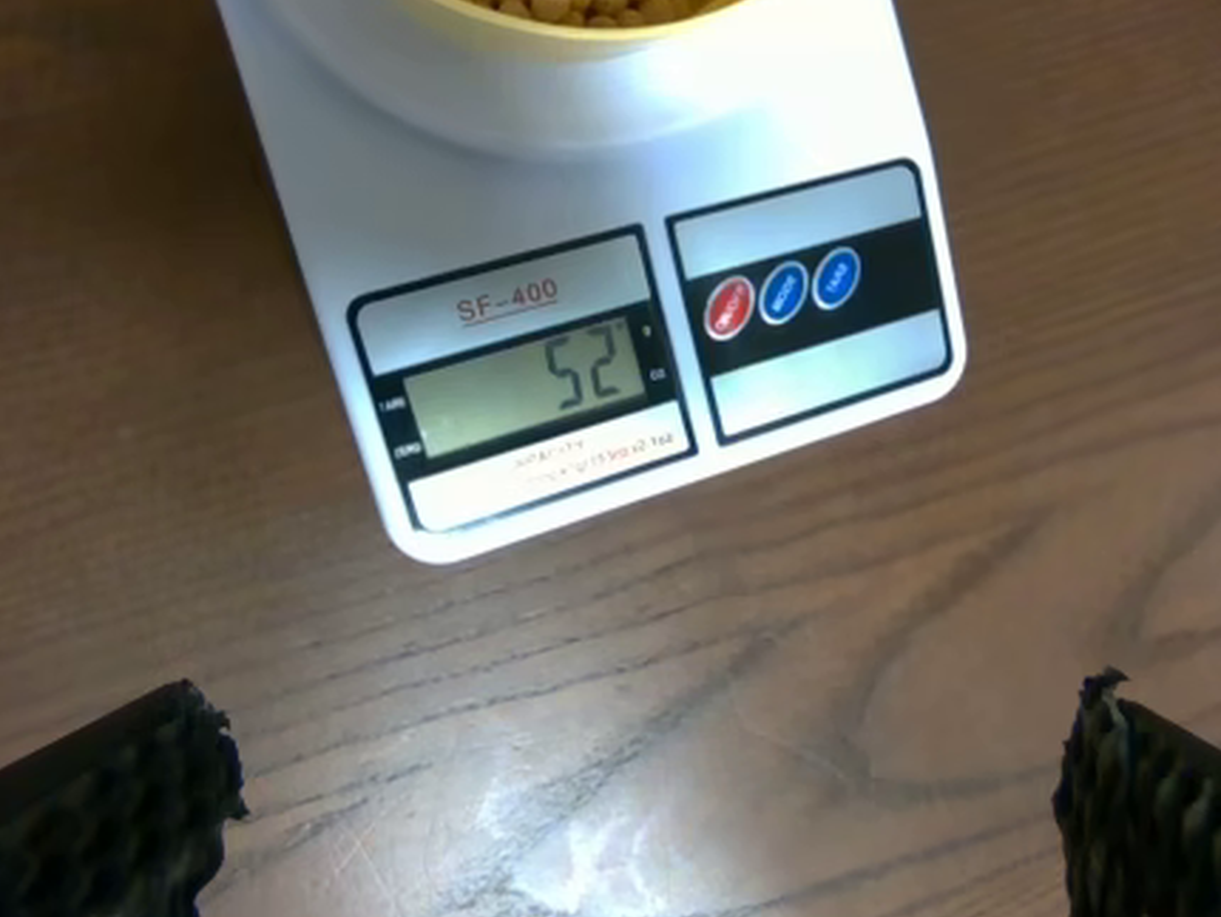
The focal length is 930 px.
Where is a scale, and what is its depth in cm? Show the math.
Pixel: (626, 245)
Endpoints: (297, 247), (904, 57)
Apparent size = sqrt((904 - 297)^2 + (247 - 57)^2) = 636 px
Real size: about 15.0 cm
Depth = focal length * real size / apparent size = 930 * 15.0 / 636 = 21.9 cm
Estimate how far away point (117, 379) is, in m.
0.202
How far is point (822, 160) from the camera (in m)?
0.221
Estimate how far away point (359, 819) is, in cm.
21.7
